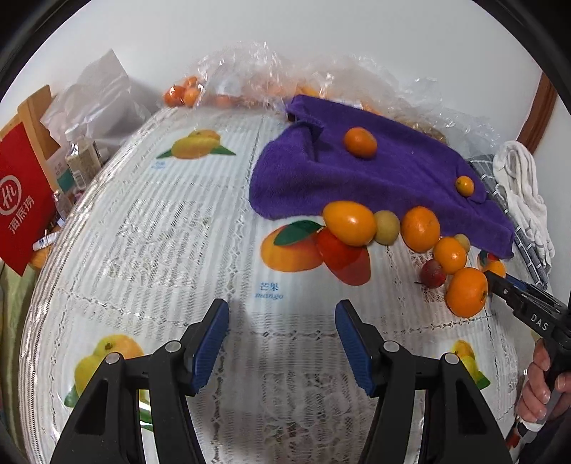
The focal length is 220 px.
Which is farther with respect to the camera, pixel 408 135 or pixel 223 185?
pixel 408 135

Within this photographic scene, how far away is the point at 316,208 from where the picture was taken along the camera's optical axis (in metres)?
0.17

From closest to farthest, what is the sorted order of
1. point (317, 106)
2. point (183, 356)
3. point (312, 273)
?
point (183, 356) → point (312, 273) → point (317, 106)

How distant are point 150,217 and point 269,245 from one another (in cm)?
9.9

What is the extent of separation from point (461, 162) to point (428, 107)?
0.422 ft

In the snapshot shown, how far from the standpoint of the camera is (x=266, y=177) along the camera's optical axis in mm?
155

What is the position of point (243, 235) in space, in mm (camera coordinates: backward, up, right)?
(-155, 9, -28)

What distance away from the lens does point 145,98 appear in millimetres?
360

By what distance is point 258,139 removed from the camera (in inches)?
9.24

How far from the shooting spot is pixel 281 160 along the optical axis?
0.507 ft

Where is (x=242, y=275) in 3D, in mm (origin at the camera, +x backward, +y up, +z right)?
(-138, -17, -25)

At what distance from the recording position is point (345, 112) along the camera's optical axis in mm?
279

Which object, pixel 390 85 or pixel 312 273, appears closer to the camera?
pixel 312 273

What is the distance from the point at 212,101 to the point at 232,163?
167 millimetres

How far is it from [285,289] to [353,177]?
9.8 centimetres

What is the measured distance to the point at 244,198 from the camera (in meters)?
0.18

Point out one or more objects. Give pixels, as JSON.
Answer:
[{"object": "lace-covered tablecloth", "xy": [160, 232]}]

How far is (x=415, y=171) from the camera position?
252mm
